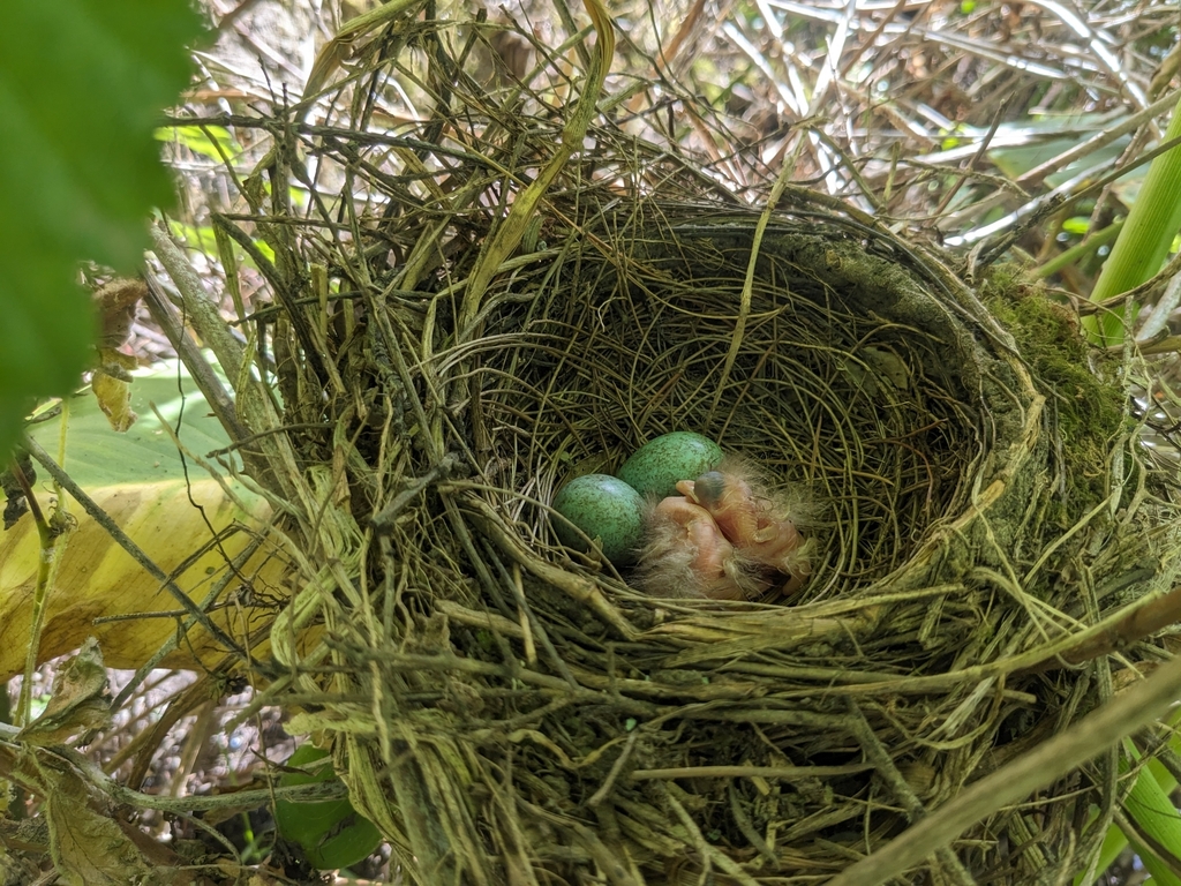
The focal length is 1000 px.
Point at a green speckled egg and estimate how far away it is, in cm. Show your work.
Location: (670, 462)
Endpoints: (621, 479), (719, 445)
Apparent span = √((719 − 621)² + (479 − 445)²) = 104 px
Actual span ≈ 2.6 cm
Distance from the camera = focal length × actual span / apparent span = 1000 × 2.6 / 104 = 25.0 cm
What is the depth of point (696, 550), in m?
0.232
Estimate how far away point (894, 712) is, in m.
0.166
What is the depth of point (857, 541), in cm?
23.8
